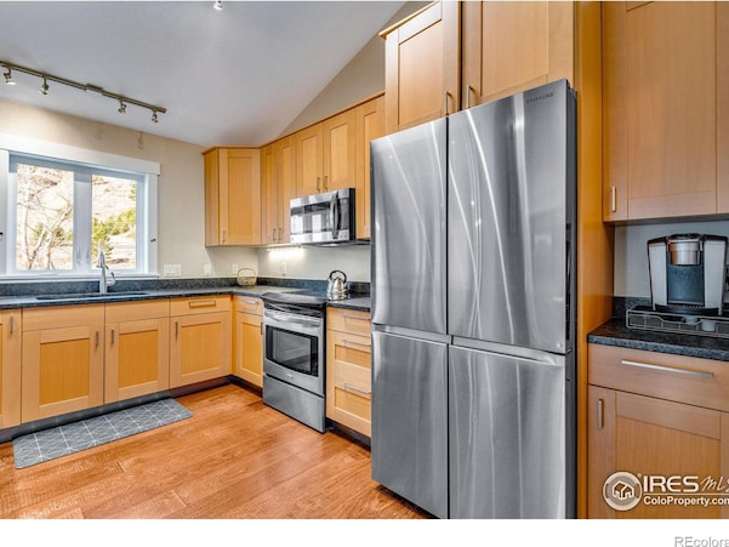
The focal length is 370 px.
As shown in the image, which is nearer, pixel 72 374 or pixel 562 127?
pixel 562 127

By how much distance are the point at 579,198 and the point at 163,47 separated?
9.75 ft

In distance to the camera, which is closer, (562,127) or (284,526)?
(562,127)

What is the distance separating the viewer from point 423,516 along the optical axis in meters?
1.75

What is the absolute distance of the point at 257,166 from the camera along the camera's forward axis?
145 inches

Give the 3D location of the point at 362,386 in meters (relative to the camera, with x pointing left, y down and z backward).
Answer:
(0.02, 0.71, -2.36)

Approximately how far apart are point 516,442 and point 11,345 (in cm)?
306

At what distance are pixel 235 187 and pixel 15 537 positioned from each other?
2.92 metres

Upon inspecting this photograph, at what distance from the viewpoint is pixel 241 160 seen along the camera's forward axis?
3699 mm

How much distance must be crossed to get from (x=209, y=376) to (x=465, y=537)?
2675 millimetres

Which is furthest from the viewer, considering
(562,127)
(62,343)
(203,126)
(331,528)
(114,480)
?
(203,126)

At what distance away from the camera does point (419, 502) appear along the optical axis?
68.7 inches

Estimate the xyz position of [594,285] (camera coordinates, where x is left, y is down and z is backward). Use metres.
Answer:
(-0.95, 0.05, -1.54)

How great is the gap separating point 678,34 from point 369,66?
2.34 meters

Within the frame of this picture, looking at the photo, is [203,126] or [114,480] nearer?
[114,480]

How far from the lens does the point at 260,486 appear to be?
199 centimetres

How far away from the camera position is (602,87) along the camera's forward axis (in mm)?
1602

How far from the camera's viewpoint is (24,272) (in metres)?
2.97

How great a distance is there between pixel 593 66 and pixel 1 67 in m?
3.62

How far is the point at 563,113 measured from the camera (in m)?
1.30

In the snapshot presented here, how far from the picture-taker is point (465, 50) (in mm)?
1732

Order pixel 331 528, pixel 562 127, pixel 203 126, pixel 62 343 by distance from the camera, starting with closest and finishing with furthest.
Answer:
pixel 562 127 → pixel 331 528 → pixel 62 343 → pixel 203 126

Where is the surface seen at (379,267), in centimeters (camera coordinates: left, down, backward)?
(-7, -3, -188)
